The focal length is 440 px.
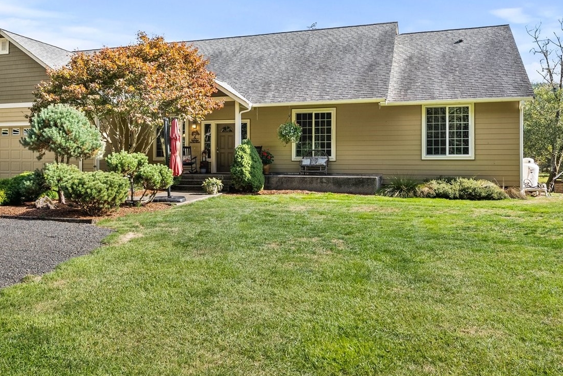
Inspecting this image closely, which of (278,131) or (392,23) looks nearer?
(278,131)

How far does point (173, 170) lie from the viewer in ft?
37.3

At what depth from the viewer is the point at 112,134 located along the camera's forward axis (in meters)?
13.5

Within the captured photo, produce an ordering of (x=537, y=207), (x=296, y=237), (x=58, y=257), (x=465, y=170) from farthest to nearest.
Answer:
(x=465, y=170) > (x=537, y=207) > (x=296, y=237) > (x=58, y=257)

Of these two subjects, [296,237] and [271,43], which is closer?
[296,237]

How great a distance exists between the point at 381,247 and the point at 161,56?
332 inches

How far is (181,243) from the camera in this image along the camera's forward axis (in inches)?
237

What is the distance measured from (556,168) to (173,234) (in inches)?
626

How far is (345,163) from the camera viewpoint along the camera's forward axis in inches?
580

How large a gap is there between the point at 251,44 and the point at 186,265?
15.2 metres

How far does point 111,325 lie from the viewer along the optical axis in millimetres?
3352

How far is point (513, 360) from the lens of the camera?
10.2ft

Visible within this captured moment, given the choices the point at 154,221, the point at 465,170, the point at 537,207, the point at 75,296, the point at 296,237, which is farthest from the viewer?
the point at 465,170

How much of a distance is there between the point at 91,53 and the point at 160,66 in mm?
8472

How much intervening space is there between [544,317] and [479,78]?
12.0m

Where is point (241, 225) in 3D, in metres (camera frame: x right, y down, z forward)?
(-0.69, 0.62, 7.39)

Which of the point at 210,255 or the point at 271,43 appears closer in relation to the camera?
the point at 210,255

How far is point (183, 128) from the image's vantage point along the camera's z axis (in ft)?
49.9

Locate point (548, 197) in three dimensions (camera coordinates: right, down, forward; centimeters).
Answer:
(737, 21, 1331)

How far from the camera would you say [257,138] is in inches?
595

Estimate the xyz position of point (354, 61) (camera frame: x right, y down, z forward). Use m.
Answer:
(2.56, -4.57, 15.86)

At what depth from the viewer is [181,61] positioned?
39.1ft

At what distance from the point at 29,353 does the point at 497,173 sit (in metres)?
13.8
